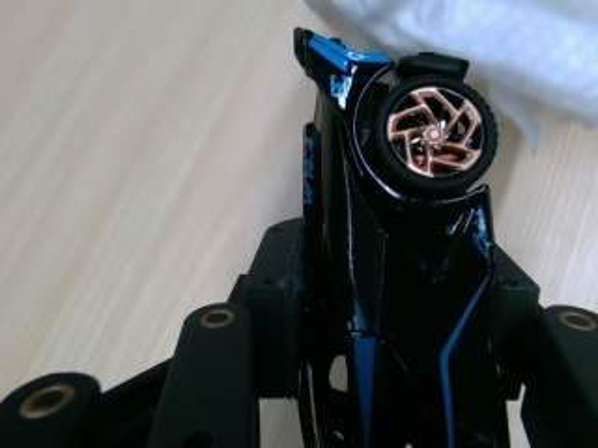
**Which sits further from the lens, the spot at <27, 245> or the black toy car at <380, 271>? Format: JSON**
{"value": "spot at <27, 245>"}

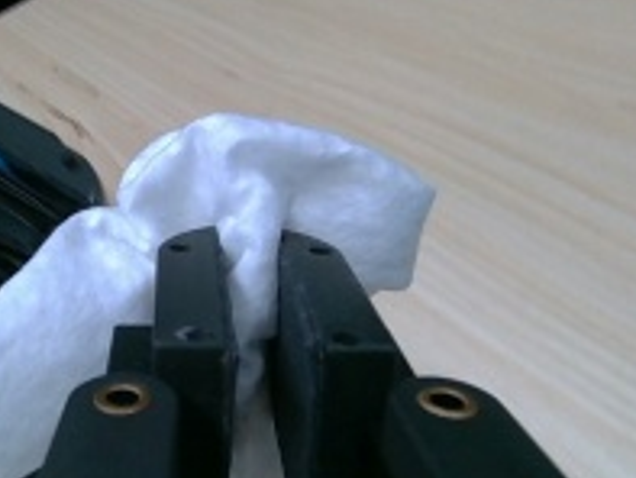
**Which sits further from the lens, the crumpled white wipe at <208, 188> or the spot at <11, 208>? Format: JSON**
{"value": "spot at <11, 208>"}

